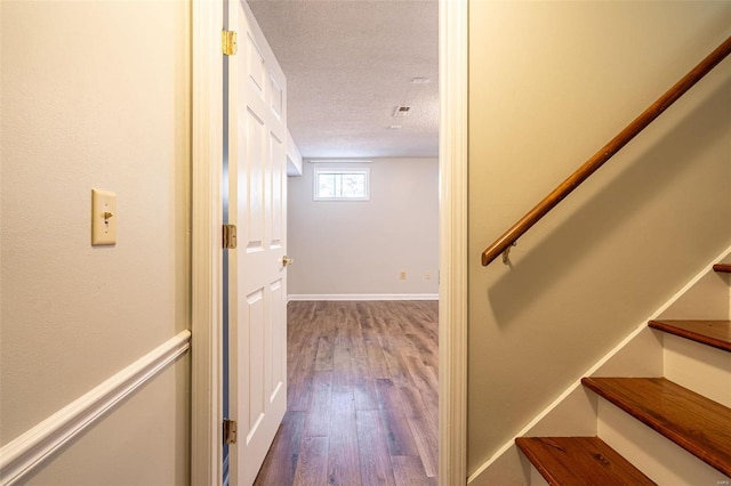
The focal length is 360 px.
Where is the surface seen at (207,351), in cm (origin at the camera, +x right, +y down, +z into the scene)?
(-52, 36, 119)

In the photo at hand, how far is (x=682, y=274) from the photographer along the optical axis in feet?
4.34

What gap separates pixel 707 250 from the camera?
1.33 metres

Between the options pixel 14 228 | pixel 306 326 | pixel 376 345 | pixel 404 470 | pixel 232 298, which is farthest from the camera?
pixel 306 326

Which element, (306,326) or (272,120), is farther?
(306,326)

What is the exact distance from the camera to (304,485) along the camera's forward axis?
1.56 metres

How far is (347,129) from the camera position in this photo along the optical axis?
4410 millimetres

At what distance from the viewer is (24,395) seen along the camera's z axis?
0.59 meters

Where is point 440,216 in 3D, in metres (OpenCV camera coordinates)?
(0.28, -0.10, 1.34)

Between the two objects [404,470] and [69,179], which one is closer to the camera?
[69,179]

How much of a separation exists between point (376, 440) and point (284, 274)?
40.7 inches

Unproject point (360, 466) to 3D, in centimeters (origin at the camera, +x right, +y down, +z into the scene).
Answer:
(-2, 104, 169)

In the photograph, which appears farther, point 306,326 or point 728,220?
point 306,326

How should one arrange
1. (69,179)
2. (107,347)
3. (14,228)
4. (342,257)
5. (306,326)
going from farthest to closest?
(342,257) → (306,326) → (107,347) → (69,179) → (14,228)

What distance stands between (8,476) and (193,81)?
1.08m

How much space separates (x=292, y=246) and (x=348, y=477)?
4744 mm

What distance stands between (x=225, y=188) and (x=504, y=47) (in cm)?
117

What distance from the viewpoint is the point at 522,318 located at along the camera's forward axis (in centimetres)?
130

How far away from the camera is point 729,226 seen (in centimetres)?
133

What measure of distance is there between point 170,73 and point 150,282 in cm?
62

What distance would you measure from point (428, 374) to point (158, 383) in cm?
219

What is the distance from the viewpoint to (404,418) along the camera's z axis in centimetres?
214

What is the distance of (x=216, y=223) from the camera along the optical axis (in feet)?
4.04
